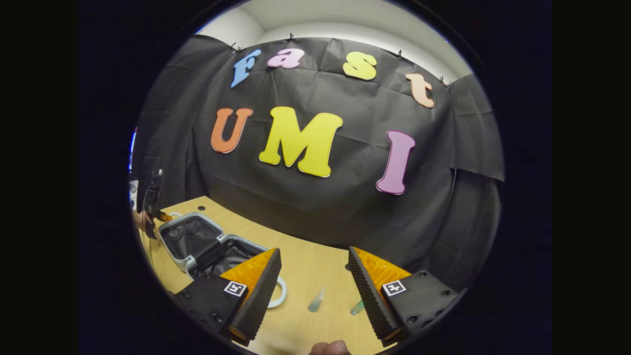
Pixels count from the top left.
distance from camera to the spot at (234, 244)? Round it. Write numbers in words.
Fifty-three centimetres.
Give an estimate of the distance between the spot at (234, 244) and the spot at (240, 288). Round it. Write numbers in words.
Fifty-six centimetres.
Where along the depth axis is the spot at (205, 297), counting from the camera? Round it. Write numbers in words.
Five centimetres.
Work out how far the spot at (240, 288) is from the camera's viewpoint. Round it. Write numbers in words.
Seven centimetres.
